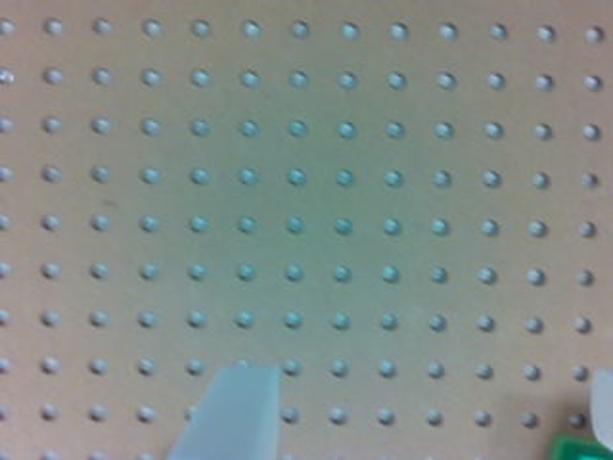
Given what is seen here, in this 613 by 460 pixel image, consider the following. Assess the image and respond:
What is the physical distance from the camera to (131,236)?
30.2 cm

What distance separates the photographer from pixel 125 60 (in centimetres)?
29.8

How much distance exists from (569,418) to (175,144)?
0.816 feet

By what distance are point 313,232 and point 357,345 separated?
63 mm

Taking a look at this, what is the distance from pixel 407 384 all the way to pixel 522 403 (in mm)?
61

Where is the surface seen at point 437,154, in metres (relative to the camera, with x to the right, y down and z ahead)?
(0.067, -0.038, 0.301)

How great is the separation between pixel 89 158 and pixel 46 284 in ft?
0.22

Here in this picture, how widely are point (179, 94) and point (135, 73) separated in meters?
0.02

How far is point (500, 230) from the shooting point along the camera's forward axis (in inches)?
11.97

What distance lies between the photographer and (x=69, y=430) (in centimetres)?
30.7

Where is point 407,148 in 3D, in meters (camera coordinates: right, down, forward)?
(0.051, -0.041, 0.301)

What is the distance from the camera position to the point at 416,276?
0.30 metres

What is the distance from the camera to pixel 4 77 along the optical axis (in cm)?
29.8

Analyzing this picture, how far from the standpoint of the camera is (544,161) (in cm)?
30.2

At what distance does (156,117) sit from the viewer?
0.30 meters

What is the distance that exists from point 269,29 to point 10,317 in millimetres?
197

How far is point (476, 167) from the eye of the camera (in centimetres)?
30.2

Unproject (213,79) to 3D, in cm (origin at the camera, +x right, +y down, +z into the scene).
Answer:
(-4.8, -7.6, 29.9)
